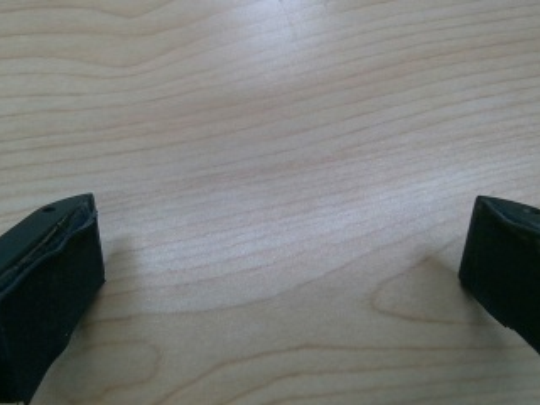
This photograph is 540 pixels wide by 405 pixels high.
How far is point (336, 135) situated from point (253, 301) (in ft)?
0.190

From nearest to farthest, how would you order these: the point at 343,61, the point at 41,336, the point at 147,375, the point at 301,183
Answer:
1. the point at 41,336
2. the point at 147,375
3. the point at 301,183
4. the point at 343,61

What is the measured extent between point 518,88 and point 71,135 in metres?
0.150

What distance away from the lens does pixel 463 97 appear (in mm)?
127

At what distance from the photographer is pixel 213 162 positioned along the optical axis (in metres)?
0.112

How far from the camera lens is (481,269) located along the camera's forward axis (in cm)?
8.3

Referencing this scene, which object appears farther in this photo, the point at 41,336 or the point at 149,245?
the point at 149,245

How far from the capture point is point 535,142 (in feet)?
0.395

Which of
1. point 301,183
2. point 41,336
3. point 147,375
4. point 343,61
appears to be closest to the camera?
point 41,336

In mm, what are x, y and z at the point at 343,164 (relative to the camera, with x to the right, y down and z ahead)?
(22, -12, 114)

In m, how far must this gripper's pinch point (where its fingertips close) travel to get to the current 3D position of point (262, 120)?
0.030

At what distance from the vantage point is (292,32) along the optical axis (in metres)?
0.136

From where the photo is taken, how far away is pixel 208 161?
0.112m

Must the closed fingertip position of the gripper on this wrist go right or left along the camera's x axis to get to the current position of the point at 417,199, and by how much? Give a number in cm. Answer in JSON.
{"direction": "right", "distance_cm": 4.1}

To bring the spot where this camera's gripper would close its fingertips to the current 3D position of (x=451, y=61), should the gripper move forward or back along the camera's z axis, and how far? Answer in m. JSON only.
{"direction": "forward", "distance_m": 0.022}

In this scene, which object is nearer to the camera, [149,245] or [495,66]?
[149,245]

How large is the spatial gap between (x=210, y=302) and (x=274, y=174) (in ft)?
0.137

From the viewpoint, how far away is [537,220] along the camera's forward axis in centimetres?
7.4

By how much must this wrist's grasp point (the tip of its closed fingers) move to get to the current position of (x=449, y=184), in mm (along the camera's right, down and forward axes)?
(52, -7, 0)

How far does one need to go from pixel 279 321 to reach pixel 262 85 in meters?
0.077

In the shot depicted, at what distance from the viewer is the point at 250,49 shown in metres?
0.132

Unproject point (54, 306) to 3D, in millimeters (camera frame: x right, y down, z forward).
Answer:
(-41, 20, 67)

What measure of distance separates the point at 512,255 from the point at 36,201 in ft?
0.396

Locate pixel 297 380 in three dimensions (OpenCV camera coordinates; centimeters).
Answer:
(0.6, 4.3, 8.8)

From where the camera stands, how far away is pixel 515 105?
0.414ft

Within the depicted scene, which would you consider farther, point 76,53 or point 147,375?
point 76,53

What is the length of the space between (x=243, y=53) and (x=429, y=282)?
96 mm
